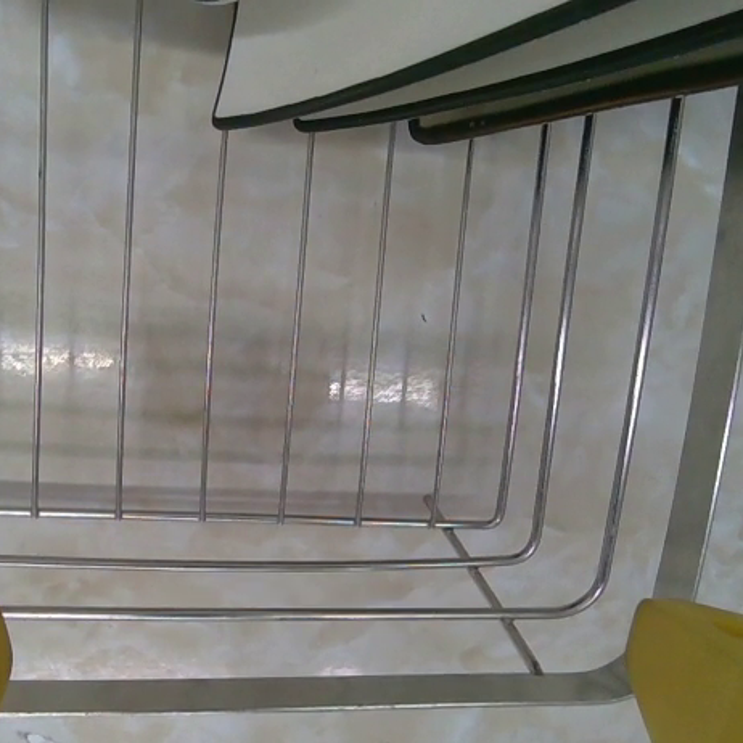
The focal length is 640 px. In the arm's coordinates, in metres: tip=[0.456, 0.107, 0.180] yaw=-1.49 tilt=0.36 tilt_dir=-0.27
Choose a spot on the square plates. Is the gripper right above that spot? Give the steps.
Square plates: at (476, 50)
Spot straight below the gripper: (262, 433)
Gap right in the picture ≈ 0.039 m
Gap up in the picture ≈ 0.101 m
Picture right, in the arm's axes = (cos(yaw), sin(yaw)) = (cos(-1.49), sin(-1.49)) = (0.081, -0.997)
Picture up, in the arm's axes = (-sin(yaw), cos(yaw)) = (0.997, 0.081)
Move = gap right · picture right + gap up · picture up = 0.039 · (0.081, -0.997) + 0.101 · (0.997, 0.081) = (0.104, -0.031) m
Goal = tip + move = (0.456, 0.107) + (0.104, -0.031) = (0.560, 0.076) m
Length of the move = √(0.104² + (-0.031)²) = 0.109 m
Lined up (within 0.02 m)? 0.109 ≥ 0.02, so no
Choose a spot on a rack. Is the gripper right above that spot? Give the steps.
Rack: at (708, 322)
Spot straight below the gripper: (262, 433)
Gap right in the picture ≈ 0.116 m
Gap up in the picture ≈ 0.045 m
Picture right, in the arm's axes = (cos(yaw), sin(yaw)) = (cos(-1.49), sin(-1.49)) = (0.081, -0.997)
Picture up, in the arm's axes = (-sin(yaw), cos(yaw)) = (0.997, 0.081)
Move = gap right · picture right + gap up · picture up = 0.116 · (0.081, -0.997) + 0.045 · (0.997, 0.081) = (0.054, -0.112) m
Goal = tip + move = (0.456, 0.107) + (0.054, -0.112) = (0.510, -0.005) m
Length of the move = √(0.054² + (-0.112)²) = 0.124 m
Lined up (within 0.02 m)? 0.124 ≥ 0.02, so no
